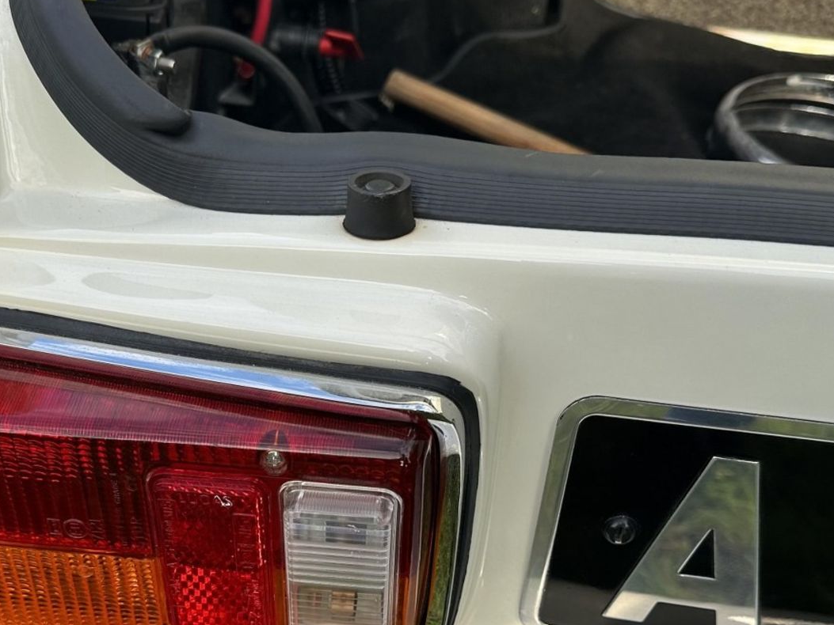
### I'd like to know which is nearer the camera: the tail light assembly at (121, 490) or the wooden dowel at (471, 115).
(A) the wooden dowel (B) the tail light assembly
B

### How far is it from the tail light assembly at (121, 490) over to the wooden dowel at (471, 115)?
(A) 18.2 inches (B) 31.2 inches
A

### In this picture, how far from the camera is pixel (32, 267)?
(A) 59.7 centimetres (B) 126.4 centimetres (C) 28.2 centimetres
A

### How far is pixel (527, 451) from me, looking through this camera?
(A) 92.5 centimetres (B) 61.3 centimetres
B

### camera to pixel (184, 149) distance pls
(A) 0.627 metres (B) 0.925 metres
A

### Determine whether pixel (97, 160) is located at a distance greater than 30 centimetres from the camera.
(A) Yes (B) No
A

